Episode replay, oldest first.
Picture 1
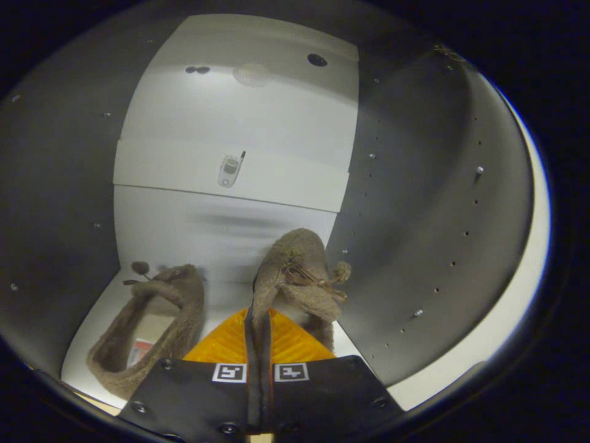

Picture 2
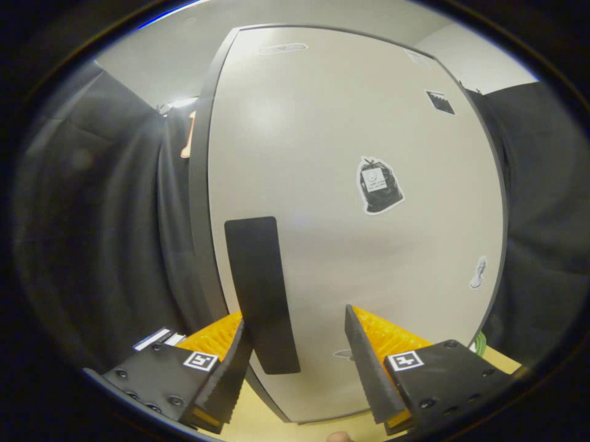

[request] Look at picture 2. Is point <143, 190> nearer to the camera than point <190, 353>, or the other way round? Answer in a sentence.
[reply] The closer one is point <190, 353>.
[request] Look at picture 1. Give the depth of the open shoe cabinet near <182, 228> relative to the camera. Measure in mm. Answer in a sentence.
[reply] That's 249mm.
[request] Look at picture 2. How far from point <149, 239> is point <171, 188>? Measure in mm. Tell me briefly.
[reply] ~218mm
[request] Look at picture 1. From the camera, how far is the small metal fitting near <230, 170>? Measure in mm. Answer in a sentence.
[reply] It's roughly 247mm from the lens.
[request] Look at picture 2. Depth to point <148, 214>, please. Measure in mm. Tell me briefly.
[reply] 560mm or so.
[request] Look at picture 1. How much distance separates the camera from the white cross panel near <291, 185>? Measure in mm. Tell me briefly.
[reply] Roughly 283mm from the viewpoint.
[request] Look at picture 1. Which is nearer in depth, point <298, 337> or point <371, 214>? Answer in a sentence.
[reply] Point <298, 337> is the nearer one.
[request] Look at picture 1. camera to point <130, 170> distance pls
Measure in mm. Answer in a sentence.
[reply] It's 193mm away.
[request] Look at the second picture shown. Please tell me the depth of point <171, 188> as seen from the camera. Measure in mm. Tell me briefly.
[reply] Around 592mm.
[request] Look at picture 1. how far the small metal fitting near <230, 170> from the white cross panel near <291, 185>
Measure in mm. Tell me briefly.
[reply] approx 89mm
